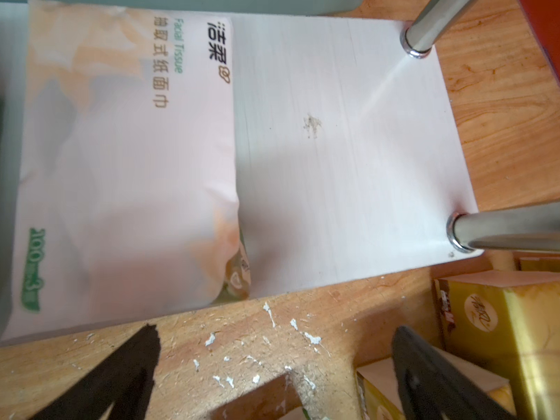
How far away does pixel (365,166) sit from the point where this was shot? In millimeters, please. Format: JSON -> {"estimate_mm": 179}
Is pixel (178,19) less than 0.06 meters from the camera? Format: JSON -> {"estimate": false}
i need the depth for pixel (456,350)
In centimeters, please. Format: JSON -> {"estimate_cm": 22.8}
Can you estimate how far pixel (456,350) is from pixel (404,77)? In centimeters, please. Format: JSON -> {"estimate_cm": 23.7}
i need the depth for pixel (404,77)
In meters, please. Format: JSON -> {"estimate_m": 0.202}
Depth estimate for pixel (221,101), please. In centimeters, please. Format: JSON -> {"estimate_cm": 10.8}
